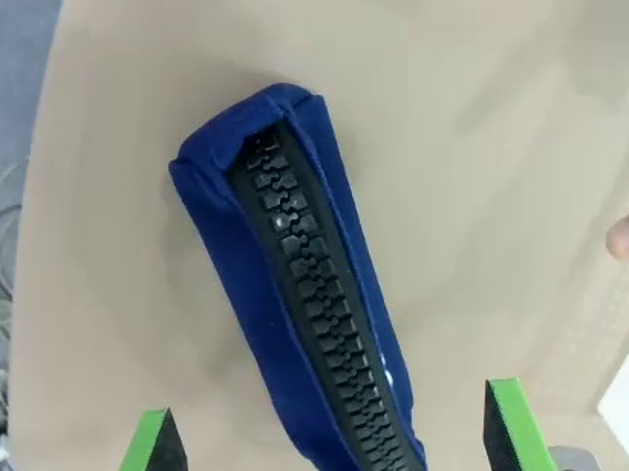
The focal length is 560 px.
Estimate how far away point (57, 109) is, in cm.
23.1
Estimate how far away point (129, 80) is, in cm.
23.3
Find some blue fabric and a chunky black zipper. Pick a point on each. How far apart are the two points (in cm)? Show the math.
Blue fabric: at (222, 245), depth ≈ 25.3 cm
Chunky black zipper: at (274, 181), depth ≈ 17.7 cm
Offset across the image ≈ 3.3 cm
Depth offset = 25.3 - 17.7 = 7.6 cm
Total distance = sqrt(offset across the image^2 + depth offset^2) = sqrt(3.3^2 + 7.6^2) = 8.3 cm
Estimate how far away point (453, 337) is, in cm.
33.0
